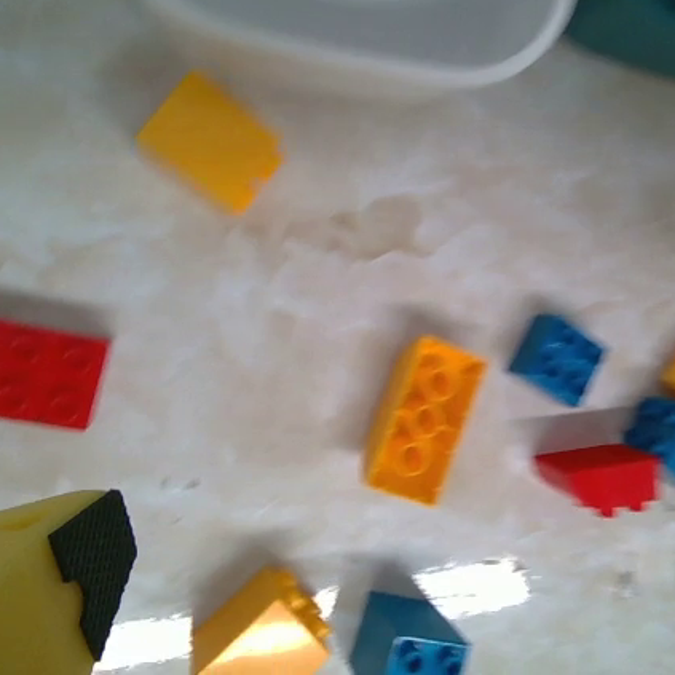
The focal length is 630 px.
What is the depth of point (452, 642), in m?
0.239
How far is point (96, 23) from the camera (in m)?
0.233
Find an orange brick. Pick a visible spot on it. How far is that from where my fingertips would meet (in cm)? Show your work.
Where the fingertips would meet: pixel (419, 526), depth ≈ 9.4 cm
Orange brick: pixel (425, 417), depth ≈ 25.8 cm
Ahead = object depth − fingertip depth = 25.8 − 9.4 = 16.4 cm
Right of the fingertips ≈ 0.4 cm
Down from the fingertips ≈ 1.5 cm
Straight-line distance = √(ahead² + right² + down²) = √(16.4² + 0.4² + 1.5²) = 16.5 cm
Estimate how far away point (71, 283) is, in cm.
22.9
